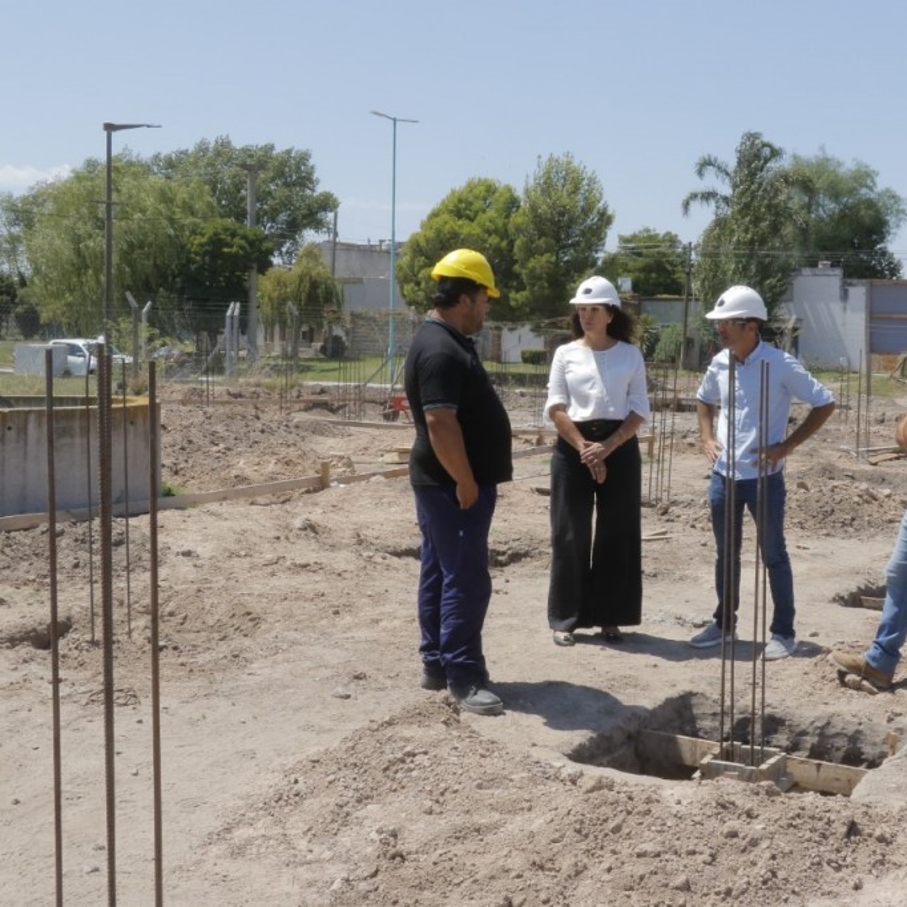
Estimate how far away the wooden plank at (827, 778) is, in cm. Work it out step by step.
Endpoints: (784, 764), (863, 778)
True size ≈ 30.9 cm
Size in the image = √((863 − 784)² + (778 − 764)²) = 80 px
Focal length ≈ 1330 px
Depth = focal length × true size ÷ size in the image = 1330 × 30.9 ÷ 80 = 513.7 cm
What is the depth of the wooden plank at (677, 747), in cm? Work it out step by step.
Endpoints: (637, 740), (717, 752)
True size ≈ 33.3 cm
Size in the image = √((717 − 637)² + (752 − 740)²) = 81 px
Depth = focal length × true size ÷ size in the image = 1330 × 33.3 ÷ 81 = 546.8 cm
